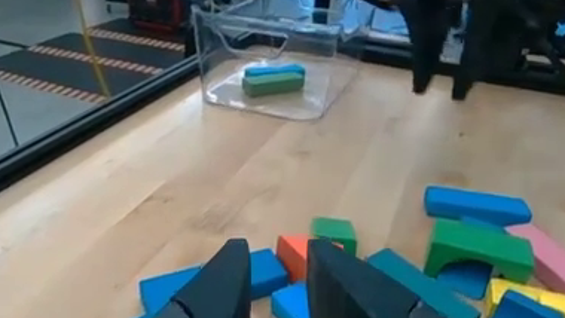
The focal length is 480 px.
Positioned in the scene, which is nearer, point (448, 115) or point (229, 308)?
point (229, 308)

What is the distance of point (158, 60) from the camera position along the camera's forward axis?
315.7cm

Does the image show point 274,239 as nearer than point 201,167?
Yes

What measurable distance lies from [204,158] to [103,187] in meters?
0.100

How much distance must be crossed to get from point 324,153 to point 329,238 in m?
0.158

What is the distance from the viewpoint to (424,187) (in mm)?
435

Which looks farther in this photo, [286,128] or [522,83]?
[522,83]

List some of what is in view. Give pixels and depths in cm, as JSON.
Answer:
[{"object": "green block", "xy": [272, 78], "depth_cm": 54.0}]

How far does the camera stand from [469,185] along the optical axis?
0.444m

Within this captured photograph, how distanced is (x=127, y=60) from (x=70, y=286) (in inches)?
120.52

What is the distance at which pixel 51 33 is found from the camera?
3.591 metres

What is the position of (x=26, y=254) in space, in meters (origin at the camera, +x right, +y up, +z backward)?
(-0.177, -0.066, -0.311)

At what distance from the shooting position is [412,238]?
14.49 inches

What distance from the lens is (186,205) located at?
1.243 ft

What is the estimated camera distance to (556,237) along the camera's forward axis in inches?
15.22

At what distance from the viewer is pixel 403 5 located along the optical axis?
1.349 ft

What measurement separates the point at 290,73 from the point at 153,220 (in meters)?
0.250

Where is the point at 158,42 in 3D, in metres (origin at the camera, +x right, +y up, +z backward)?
(-0.911, 0.848, -3.479)
